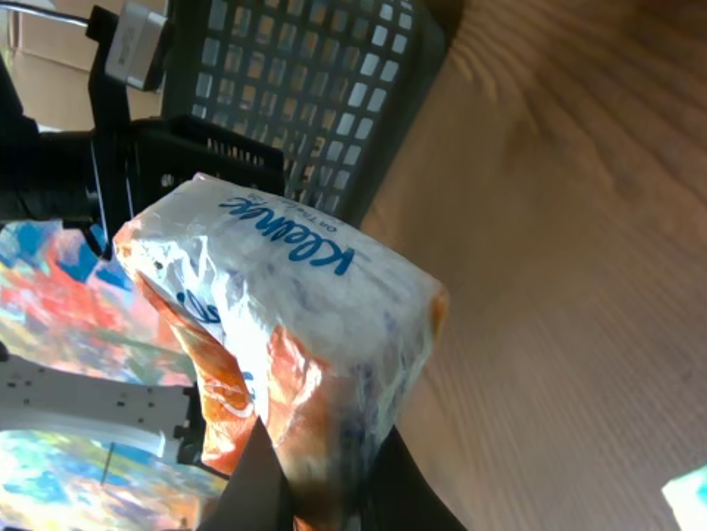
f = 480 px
<question>What's the camera depth reading for the surface at (103, 275)?</question>
<answer>107.8 cm</answer>
<question>What's the camera depth reading for the surface at (463, 266)?</question>
<answer>37.5 cm</answer>
<question>What's the camera depth reading for the surface at (553, 326)?</question>
<answer>26.9 cm</answer>
<question>What's the camera depth reading for the surface at (535, 325)?</question>
<answer>28.3 cm</answer>
<question>What's the camera depth reading for the surface at (600, 437)?</question>
<answer>22.5 cm</answer>
